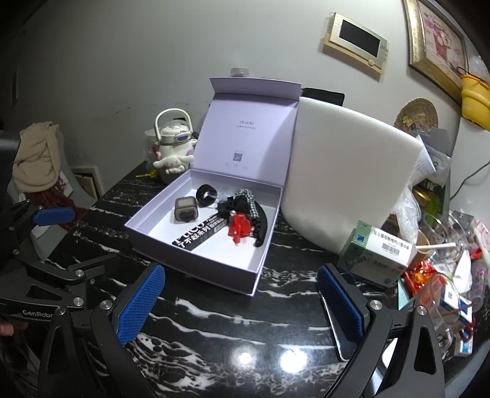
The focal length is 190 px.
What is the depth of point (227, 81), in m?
0.389
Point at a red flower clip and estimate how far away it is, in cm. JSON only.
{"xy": [239, 229], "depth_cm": 32.6}
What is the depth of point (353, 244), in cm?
24.7
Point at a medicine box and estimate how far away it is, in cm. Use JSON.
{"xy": [379, 257], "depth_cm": 22.8}
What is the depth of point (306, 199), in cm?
33.8
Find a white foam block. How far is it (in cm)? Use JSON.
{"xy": [346, 183], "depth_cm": 26.0}
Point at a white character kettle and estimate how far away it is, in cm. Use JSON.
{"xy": [174, 147], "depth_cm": 40.4}
